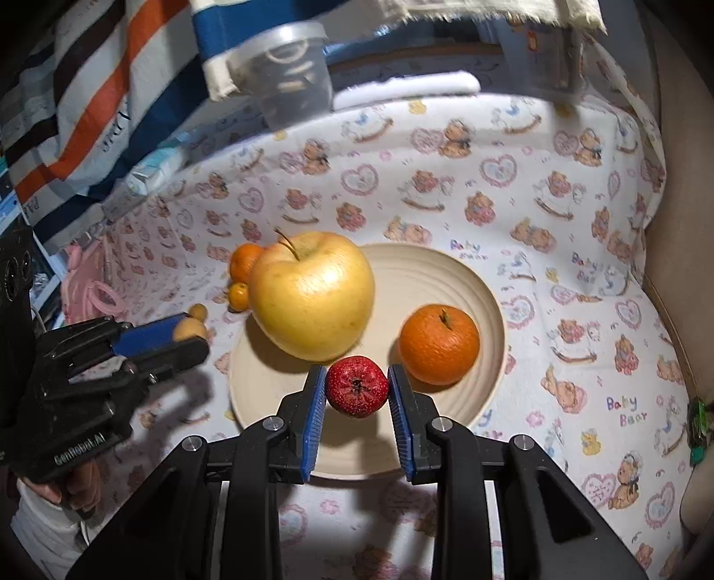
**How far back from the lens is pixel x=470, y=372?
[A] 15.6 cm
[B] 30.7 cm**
[A] 15.6 cm

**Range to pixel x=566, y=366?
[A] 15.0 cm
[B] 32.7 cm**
[A] 15.0 cm

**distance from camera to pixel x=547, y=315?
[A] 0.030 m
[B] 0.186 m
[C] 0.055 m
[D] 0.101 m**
[B] 0.186 m

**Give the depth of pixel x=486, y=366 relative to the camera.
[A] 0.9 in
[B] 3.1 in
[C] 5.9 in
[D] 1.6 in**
[C] 5.9 in

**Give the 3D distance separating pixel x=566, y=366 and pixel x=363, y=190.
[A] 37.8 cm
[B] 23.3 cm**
[B] 23.3 cm

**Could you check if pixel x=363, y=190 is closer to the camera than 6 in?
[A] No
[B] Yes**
[A] No

